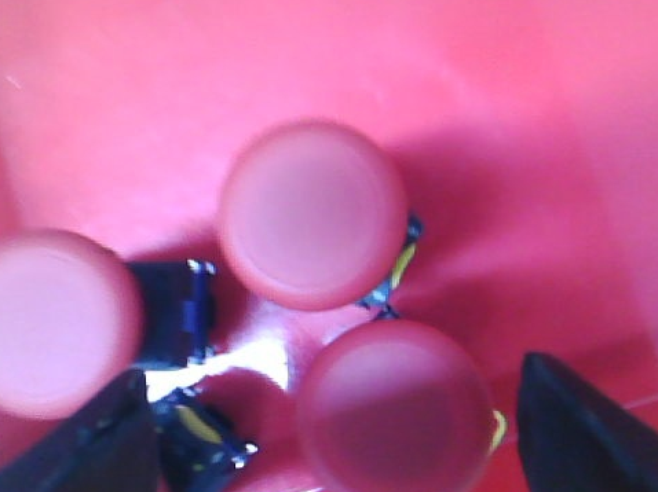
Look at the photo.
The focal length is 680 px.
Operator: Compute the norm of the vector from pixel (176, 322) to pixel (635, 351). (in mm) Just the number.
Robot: 132
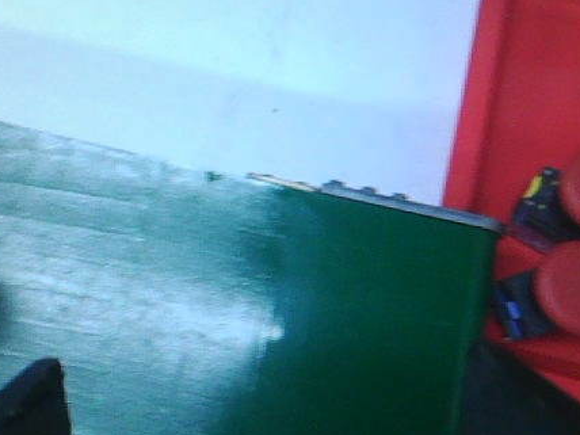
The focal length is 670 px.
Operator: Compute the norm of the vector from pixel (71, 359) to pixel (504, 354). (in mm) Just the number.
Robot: 212
